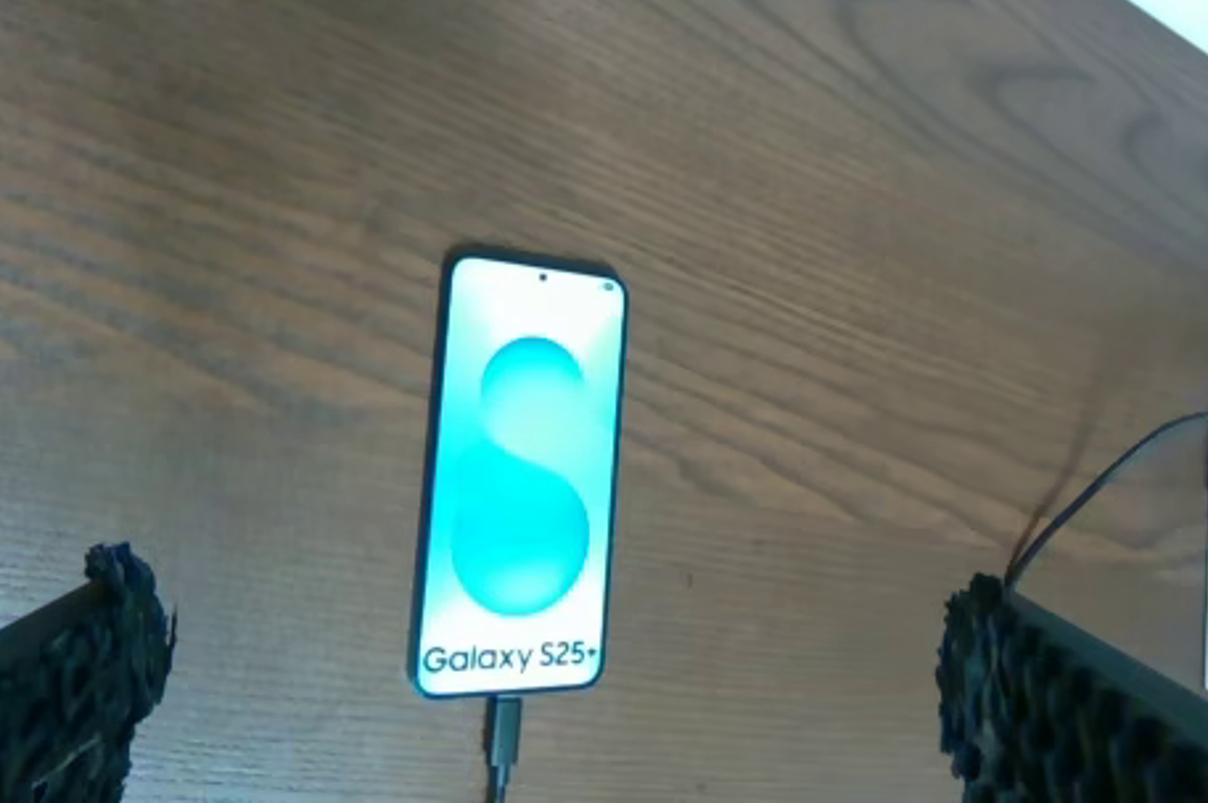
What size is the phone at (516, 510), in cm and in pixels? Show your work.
Physical size ≈ 15.7 cm
Edge pixels: (504, 690), (534, 258)
Apparent size = √((534 - 504)² + (690 - 258)²) = 433 px
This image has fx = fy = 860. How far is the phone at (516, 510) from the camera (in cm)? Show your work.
Depth = focal length × physical size / apparent size = 860 × 15.7 / 433 = 31.2 cm
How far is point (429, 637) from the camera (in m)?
0.30
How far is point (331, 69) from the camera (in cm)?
30.2
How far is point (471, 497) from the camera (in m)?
0.31
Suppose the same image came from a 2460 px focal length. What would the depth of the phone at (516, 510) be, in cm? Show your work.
Depth = focal length × physical size / apparent size = 2460 × 15.7 / 433 = 89.2 cm
